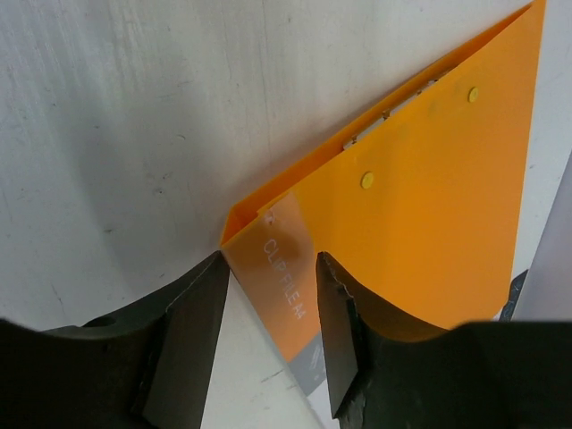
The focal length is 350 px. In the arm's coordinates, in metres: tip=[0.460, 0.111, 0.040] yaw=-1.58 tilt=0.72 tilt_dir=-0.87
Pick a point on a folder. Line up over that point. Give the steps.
Folder: pixel (429, 206)
Spot straight below the gripper: (271, 258)
Error right in the image ≈ 0.111 m
Error up in the image ≈ -0.002 m
Image right, in the arm's axes = (cos(yaw), sin(yaw)) = (cos(-1.58), sin(-1.58)) = (-0.009, -1.000)
Image up, in the arm's axes = (-sin(yaw), cos(yaw)) = (1.000, -0.009)
Move = error right × image right + error up × image up = 0.111 × (-0.009, -1.000) + (-0.002) × (1.000, -0.009) = (-0.003, -0.111) m
Target = tip + move = (0.460, 0.111) + (-0.003, -0.111) = (0.457, 0.000) m
Length of the move = √((-0.003)² + (-0.111)²) = 0.111 m
Already lined up (within 0.02 m)? 0.111 ≥ 0.02, so no
